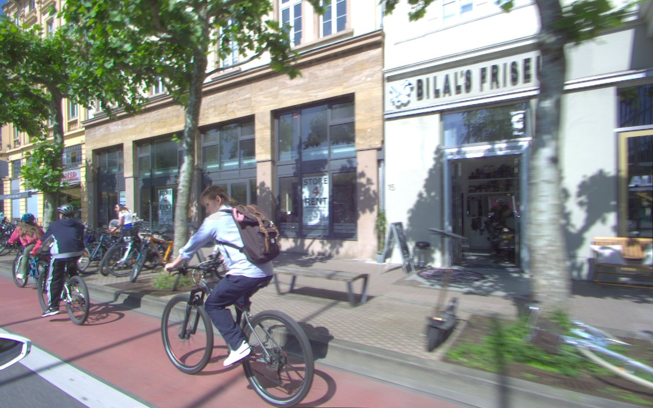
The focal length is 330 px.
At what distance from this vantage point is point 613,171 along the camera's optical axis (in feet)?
21.6

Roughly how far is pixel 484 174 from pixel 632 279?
5.83 metres

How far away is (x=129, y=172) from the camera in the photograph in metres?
15.8

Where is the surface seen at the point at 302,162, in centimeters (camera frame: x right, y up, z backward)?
(-78, 150, -1082)

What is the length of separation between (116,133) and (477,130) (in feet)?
54.0

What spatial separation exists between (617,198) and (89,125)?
71.7 ft

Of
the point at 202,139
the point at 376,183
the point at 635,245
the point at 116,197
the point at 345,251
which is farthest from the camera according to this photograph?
the point at 116,197

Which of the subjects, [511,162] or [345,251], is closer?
[345,251]

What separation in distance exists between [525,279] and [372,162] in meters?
4.59

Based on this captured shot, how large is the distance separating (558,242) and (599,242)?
4.54 metres

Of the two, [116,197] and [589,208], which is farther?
[116,197]

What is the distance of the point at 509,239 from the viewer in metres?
9.07

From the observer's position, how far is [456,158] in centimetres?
825

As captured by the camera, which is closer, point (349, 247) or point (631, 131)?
point (631, 131)

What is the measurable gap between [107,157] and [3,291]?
1263 centimetres

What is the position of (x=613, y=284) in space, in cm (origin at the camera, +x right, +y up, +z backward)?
(556, -138, -647)

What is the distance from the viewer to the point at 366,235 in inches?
372

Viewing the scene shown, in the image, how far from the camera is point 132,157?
15661 millimetres

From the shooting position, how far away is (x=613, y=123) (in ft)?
21.6

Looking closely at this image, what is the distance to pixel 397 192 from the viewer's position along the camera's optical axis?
887 cm

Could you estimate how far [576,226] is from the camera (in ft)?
22.7

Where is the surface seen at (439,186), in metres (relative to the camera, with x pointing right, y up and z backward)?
(2.81, 0.58, -8.32)

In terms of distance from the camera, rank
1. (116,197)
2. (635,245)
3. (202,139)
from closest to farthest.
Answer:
(635,245) → (202,139) → (116,197)
